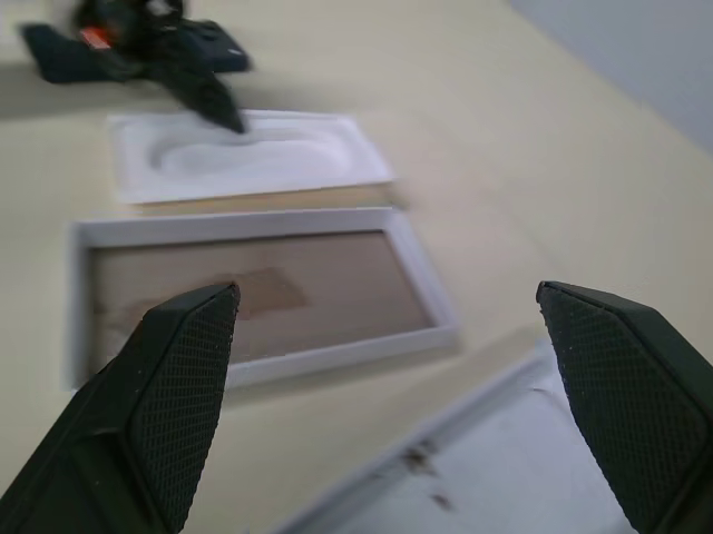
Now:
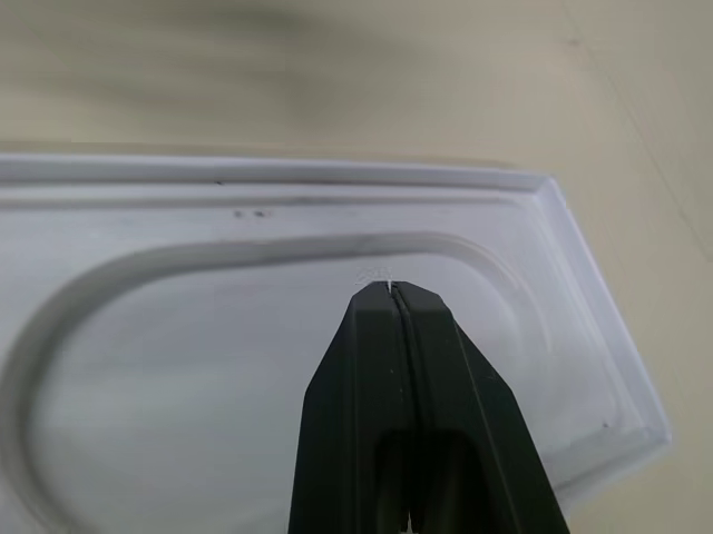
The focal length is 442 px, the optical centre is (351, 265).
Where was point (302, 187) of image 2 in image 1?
[213, 202]
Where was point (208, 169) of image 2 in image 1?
[169, 200]
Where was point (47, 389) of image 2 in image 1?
[111, 282]
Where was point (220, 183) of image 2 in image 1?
[174, 206]
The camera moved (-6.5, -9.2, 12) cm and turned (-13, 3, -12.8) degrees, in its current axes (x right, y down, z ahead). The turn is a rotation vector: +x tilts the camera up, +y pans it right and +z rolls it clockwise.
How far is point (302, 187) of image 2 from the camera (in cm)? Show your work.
Match in image 1: (213, 202)
Lens distortion: small
With the camera's turn undone = (213, 202) rotated by (13, -3, 12.8) degrees = (207, 58)
Parallax in y = 58 - 187 = -129 px
Pixels from centre = 58 - 265 = -207 px
Depth = (focal length * move down - pixels from centre * move ahead) / parallax = (442 * (-9.2) - (-207) * 12) / (-129) = (-4066.4 - (-2484)) / (-129) = -1582.4 / (-129) = 12.3 cm
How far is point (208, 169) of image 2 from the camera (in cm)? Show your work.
Match in image 1: (169, 200)
Lens distortion: small
With the camera's turn undone = (169, 200) rotated by (13, -3, 12.8) degrees = (159, 43)
Parallax in y = 43 - 169 = -126 px
Pixels from centre = 43 - 265 = -222 px
Depth = (focal length * move down - pixels from centre * move ahead) / parallax = (442 * (-9.2) - (-222) * 12) / (-126) = (-4066.4 - (-2664)) / (-126) = -1402.4 / (-126) = 11.1 cm
